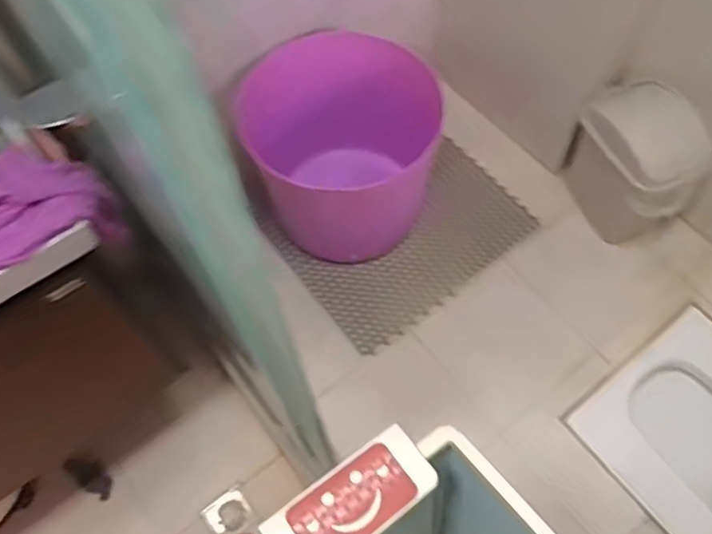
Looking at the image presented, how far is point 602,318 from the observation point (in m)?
1.412

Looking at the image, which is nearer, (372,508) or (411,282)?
(372,508)

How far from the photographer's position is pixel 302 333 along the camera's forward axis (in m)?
1.362

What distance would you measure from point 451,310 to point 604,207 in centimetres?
48.6

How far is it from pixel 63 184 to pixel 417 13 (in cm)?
95.5

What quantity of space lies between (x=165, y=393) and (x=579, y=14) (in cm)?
124.5

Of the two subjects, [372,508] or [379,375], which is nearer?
[372,508]

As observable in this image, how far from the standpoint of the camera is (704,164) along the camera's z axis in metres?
1.277

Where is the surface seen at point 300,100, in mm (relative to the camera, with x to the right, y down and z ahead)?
(-126, -382, 1414)

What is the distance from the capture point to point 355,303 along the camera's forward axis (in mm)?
1409

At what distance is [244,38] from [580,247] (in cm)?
93.7

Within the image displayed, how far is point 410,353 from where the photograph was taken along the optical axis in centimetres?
139.2

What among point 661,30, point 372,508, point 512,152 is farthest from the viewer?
point 512,152

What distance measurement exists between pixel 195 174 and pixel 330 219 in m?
0.292

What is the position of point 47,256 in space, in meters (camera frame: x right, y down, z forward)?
(-0.340, -0.012, 0.704)

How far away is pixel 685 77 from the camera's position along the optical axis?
1422 mm

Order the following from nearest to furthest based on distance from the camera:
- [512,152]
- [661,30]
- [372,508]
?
1. [372,508]
2. [661,30]
3. [512,152]

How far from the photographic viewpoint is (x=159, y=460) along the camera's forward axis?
148.1cm

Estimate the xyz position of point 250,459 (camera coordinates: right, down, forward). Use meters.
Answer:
(-0.246, 0.450, 1.480)

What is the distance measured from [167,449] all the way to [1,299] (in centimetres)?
87.0

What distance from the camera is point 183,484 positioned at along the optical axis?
147.5 centimetres

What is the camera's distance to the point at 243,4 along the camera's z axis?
1.194 m
